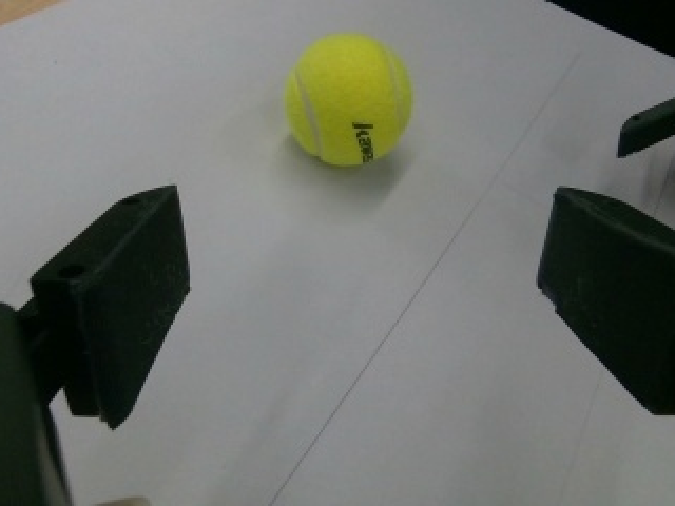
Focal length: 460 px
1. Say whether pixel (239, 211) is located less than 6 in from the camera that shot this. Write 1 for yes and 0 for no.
0
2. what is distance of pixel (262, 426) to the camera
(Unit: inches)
6.9
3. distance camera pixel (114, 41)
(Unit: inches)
11.5
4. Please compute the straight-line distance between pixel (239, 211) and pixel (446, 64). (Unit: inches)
8.1
